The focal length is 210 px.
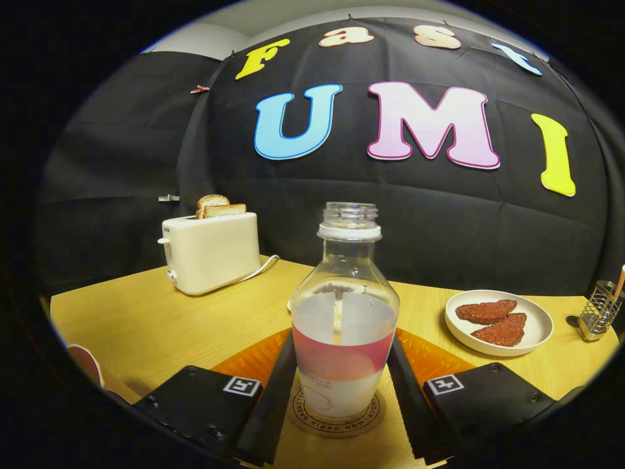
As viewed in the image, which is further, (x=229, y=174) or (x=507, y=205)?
(x=229, y=174)

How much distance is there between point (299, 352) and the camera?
0.104m

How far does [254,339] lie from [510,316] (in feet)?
1.340

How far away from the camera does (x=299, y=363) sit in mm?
106

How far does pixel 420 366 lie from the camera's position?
3.04 inches

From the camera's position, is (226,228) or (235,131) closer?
(226,228)

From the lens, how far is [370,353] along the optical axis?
0.089m

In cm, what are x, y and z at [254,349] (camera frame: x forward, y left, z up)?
(10.8, 3.8, -7.8)

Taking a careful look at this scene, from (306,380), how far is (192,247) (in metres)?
0.345

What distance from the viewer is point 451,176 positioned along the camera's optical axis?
0.411 metres

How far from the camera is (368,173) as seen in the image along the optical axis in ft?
1.667

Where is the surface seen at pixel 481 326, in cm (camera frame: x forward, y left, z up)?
(22.3, -25.6, -16.6)

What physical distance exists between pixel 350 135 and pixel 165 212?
3.082ft

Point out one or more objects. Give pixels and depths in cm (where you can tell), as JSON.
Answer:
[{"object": "toaster", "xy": [210, 252], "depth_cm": 39.2}, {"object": "wooden table", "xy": [137, 319]}]

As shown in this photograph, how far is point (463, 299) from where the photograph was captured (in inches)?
11.99

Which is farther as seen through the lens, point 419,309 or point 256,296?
point 256,296

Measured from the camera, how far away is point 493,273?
1.267 ft
